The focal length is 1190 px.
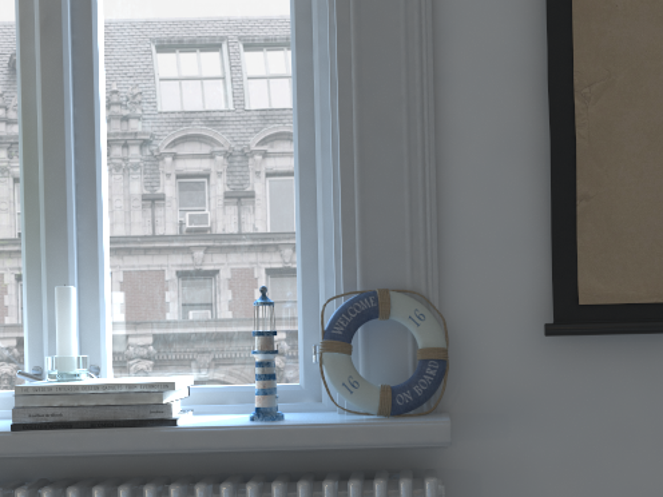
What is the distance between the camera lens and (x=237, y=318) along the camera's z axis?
2.29 metres

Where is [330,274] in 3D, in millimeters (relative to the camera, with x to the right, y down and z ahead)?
(-1, 49, 2229)

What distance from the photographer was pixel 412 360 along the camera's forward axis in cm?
211

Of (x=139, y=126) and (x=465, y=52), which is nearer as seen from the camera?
(x=465, y=52)

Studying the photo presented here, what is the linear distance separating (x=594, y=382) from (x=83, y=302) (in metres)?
0.97

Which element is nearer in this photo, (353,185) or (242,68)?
(353,185)

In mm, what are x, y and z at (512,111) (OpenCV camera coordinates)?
(329, -248, 2150)

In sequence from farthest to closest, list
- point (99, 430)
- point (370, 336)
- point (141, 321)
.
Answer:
point (141, 321)
point (370, 336)
point (99, 430)

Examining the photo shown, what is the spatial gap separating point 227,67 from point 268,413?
69cm

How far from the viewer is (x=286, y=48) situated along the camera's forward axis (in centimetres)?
232

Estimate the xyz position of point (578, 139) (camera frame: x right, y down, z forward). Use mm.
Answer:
(438, -194, 2096)

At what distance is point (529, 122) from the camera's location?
84.5 inches

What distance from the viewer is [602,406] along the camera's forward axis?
6.91 ft

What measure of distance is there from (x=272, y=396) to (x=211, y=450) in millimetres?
149

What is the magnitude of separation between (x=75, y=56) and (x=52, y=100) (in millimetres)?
98

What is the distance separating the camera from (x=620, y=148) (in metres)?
2.09

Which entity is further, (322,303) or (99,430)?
(322,303)

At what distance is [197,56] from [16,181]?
16.5 inches

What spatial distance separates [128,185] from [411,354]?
645 mm

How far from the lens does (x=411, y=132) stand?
2141 mm

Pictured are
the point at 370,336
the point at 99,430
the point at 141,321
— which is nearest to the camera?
the point at 99,430

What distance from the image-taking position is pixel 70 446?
1.98 meters

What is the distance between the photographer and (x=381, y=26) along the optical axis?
7.08ft
